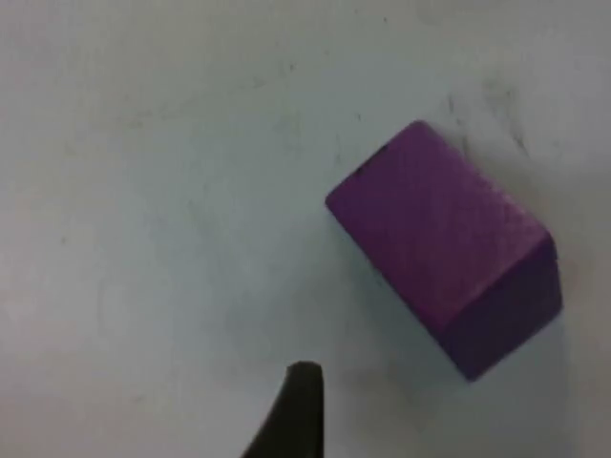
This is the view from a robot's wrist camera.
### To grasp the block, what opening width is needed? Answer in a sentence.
I'd estimate 3.0 centimeters.

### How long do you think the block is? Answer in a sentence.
It's 6.1 centimeters long.

